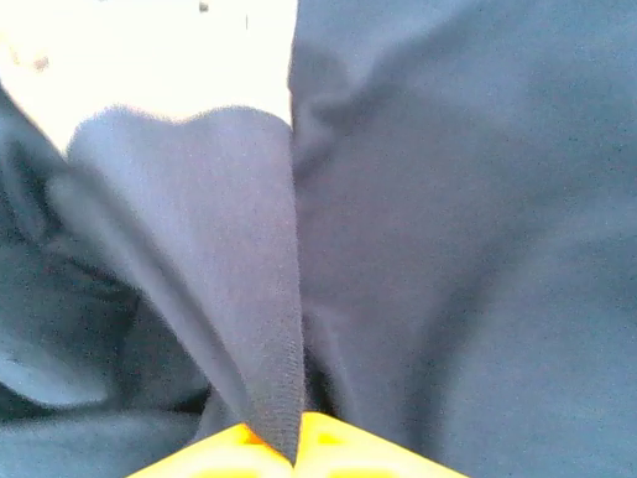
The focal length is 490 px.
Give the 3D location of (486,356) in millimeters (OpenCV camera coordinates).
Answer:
(54, 38, 159)

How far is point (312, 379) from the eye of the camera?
0.521 ft

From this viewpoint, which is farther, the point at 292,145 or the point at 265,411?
the point at 292,145

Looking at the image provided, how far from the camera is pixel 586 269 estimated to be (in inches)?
6.65

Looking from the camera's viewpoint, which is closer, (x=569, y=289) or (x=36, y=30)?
(x=569, y=289)

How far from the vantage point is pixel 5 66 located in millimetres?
198

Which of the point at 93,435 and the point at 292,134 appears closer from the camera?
the point at 93,435

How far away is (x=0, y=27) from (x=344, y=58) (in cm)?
15.1

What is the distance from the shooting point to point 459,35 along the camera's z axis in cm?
19.6

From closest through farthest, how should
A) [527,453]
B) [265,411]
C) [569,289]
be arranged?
[265,411] → [527,453] → [569,289]

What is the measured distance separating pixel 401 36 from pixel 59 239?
0.154 metres

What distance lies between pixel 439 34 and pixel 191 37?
0.101 metres

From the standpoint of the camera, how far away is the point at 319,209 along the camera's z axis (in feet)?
0.609

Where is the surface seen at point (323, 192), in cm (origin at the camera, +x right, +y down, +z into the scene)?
(0.2, -1.8, 18.7)

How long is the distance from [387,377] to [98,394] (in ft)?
0.320

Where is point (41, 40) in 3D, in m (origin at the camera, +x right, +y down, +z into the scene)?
(-0.119, -0.086, 0.203)

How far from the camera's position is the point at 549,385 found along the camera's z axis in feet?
0.508

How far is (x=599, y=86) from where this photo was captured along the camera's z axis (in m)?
0.187

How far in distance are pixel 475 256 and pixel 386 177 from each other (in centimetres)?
4.4

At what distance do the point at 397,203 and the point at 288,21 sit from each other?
9.1 cm

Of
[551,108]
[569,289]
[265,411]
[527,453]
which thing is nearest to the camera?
[265,411]

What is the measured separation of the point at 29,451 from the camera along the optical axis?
14.6 cm

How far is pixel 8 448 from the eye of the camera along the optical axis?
5.74 inches
